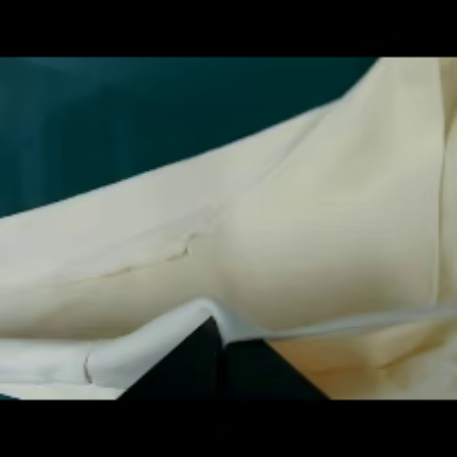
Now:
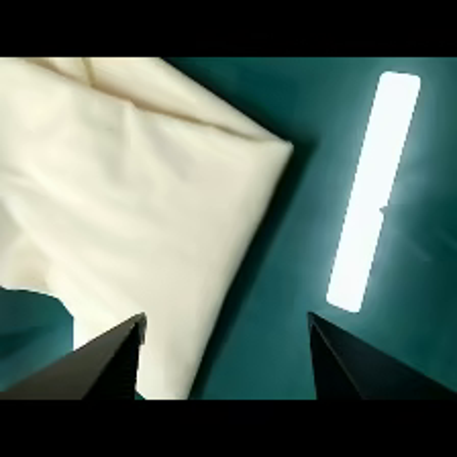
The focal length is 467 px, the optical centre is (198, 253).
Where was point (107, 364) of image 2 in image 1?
on the gripper
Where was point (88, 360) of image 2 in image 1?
on the gripper
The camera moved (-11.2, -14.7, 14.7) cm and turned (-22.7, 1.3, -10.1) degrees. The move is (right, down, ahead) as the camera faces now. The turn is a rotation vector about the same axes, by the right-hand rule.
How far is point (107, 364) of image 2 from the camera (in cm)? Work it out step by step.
Same point in image 1: it moves with the camera, so can't triangulate
Depth by eye ≈ 13.1 cm
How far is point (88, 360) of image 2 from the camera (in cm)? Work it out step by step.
Same point in image 1: it moves with the camera, so can't triangulate
Depth by eye ≈ 12.8 cm
